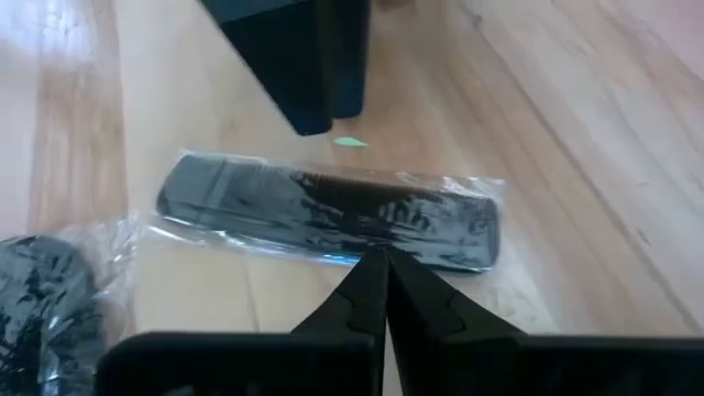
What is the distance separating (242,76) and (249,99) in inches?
0.58

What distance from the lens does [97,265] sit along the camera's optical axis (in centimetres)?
13.5

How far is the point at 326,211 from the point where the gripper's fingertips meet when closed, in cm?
3.0

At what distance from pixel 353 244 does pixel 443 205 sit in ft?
0.110

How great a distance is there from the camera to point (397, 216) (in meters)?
0.123

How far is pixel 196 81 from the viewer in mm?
167

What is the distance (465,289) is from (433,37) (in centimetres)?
10.6

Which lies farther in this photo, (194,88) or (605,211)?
(194,88)

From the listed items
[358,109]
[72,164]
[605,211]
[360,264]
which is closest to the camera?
[360,264]

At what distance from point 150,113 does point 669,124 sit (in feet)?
0.676

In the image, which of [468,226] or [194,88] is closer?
[468,226]

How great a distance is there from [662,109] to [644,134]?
0.042ft

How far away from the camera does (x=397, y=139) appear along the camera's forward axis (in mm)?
137

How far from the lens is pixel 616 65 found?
133 mm

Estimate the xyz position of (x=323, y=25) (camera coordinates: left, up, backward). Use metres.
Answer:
(0.007, 0.044, -0.092)

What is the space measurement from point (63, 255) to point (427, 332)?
5.66 inches

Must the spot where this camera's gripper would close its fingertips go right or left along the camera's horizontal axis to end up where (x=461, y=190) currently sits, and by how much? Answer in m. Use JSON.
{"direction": "right", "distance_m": 0.028}

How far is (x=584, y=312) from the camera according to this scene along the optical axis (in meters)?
0.104

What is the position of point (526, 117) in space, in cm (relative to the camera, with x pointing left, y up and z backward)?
(-6.5, 3.0, -13.1)

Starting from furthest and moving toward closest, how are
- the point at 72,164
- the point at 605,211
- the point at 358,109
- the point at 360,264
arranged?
the point at 72,164 > the point at 358,109 > the point at 605,211 > the point at 360,264

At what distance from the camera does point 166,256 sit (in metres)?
0.133

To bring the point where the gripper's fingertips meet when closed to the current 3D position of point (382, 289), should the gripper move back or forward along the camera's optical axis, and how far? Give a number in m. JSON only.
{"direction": "back", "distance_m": 0.033}

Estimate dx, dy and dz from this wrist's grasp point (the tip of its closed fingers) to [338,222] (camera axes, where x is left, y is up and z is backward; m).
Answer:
(0.015, 0.010, -0.016)

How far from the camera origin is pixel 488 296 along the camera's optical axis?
11.0 centimetres

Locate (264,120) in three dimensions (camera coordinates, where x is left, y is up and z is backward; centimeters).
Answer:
(3.7, 3.3, -15.1)

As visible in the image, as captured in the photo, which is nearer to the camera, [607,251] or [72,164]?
[607,251]

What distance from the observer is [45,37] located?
20.0 centimetres
